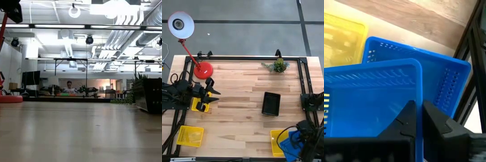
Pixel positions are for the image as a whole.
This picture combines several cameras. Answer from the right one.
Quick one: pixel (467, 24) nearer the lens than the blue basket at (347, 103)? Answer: no
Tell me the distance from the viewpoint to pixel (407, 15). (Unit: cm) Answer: 24.2 cm
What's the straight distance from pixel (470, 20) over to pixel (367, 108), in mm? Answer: 232 mm
